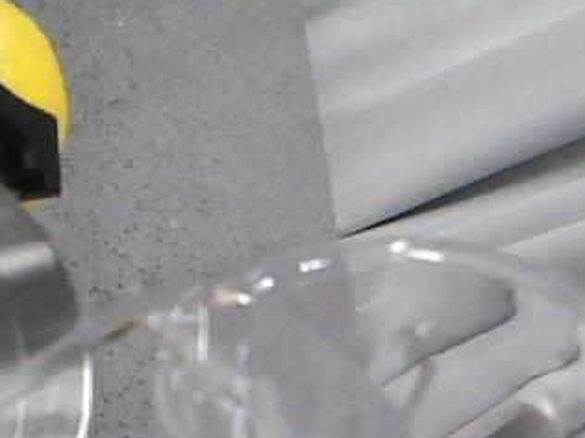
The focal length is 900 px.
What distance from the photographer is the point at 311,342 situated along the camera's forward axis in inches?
6.86

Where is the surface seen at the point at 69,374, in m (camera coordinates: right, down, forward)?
(-0.030, 0.021, 0.126)

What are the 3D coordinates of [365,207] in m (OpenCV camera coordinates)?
(0.054, -0.008, 0.669)

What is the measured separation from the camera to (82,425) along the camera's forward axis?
123 millimetres

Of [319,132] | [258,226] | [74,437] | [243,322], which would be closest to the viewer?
[74,437]

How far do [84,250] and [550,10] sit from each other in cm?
39.0

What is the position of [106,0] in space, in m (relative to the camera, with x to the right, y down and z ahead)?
(-0.097, -0.115, 0.508)

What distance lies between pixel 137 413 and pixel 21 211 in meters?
0.313

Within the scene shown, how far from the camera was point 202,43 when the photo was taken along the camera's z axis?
58.7cm

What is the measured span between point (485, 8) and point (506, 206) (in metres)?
0.167

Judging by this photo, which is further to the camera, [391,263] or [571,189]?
[571,189]

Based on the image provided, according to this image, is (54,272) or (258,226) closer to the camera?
(54,272)

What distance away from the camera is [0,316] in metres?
0.125

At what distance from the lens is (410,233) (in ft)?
2.120

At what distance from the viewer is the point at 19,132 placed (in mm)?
195

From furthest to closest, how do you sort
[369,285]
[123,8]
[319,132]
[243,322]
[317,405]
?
[319,132] > [123,8] > [369,285] > [243,322] > [317,405]

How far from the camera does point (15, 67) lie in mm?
297

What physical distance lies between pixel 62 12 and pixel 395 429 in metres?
0.362

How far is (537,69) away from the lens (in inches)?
24.42

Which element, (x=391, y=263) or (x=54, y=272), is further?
(x=391, y=263)

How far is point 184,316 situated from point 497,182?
0.470 m

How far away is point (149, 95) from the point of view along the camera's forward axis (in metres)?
0.515

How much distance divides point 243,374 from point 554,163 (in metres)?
0.505
